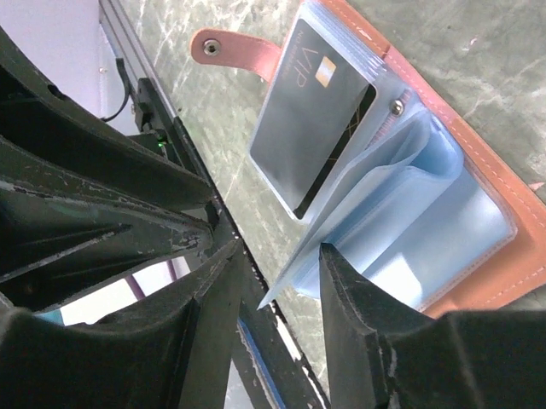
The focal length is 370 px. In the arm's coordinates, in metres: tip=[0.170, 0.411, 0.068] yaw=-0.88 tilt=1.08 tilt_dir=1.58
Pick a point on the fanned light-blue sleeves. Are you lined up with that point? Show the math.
Fanned light-blue sleeves: at (403, 213)
Spot straight below the gripper: (373, 224)
Gap right in the picture ~ 0.030 m
Gap up in the picture ~ 0.016 m
Picture right, in the arm's axes = (cos(yaw), sin(yaw)) = (cos(-0.88), sin(-0.88)) = (0.637, -0.771)
Picture up, in the arm's axes = (-sin(yaw), cos(yaw)) = (0.771, 0.637)
Move = gap right * picture right + gap up * picture up = 0.030 * (0.637, -0.771) + 0.016 * (0.771, 0.637) = (0.031, -0.013) m
Target = tip + move = (0.170, 0.411) + (0.031, -0.013) = (0.201, 0.398) m
Distance to move = sqrt(0.031**2 + (-0.013)**2) = 0.034 m
Lined up (within 0.02 m)? 0.034 >= 0.02, so no
